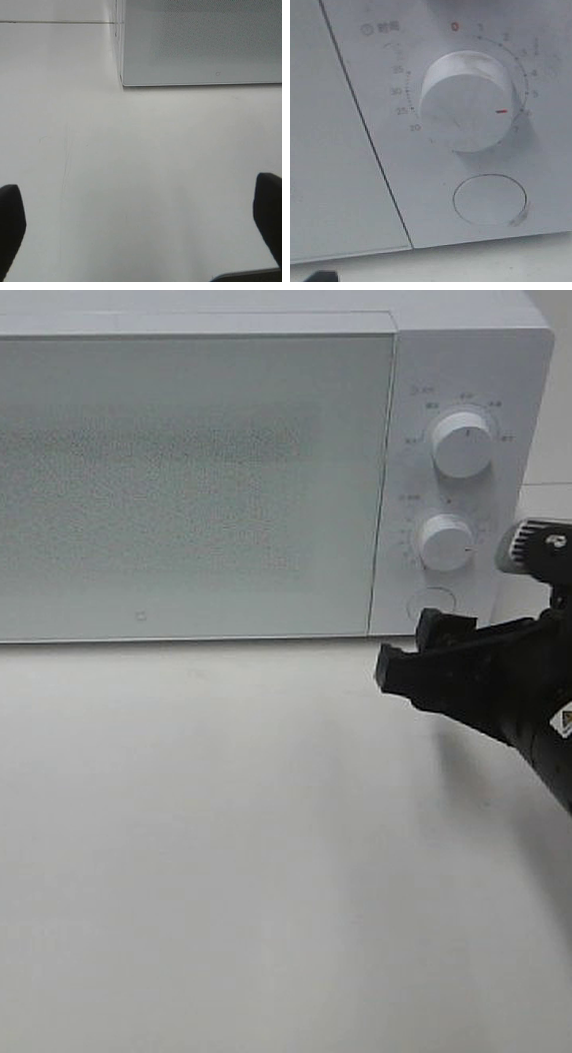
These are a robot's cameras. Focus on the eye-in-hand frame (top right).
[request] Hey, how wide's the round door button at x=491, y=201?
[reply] about 3.6 cm
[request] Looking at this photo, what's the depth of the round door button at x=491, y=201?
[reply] about 24.0 cm
